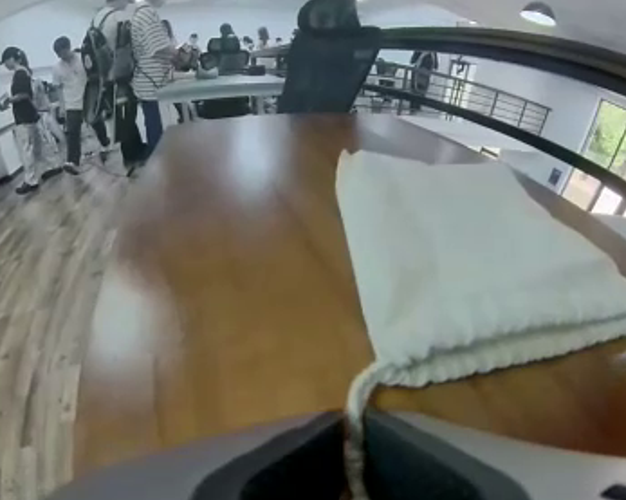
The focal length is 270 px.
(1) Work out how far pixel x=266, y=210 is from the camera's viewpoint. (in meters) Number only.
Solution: 0.250
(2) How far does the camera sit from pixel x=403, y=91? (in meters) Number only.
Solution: 0.884
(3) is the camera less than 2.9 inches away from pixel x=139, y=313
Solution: Nope.
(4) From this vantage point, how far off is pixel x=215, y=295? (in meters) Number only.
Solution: 0.164
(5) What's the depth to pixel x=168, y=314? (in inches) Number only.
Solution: 5.9
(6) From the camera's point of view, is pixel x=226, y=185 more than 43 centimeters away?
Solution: Nope.
